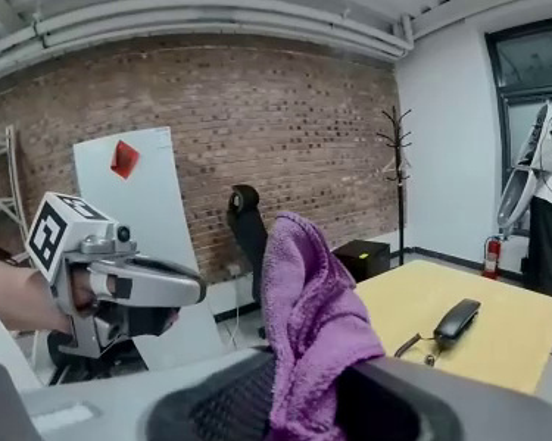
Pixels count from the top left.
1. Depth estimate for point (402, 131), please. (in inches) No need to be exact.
99 inches.
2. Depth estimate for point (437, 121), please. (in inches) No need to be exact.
80 inches.
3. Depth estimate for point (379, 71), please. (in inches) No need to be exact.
91 inches.
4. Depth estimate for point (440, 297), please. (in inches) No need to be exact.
22 inches.
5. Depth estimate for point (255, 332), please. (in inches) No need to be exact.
66 inches.
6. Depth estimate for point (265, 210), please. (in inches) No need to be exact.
80 inches.
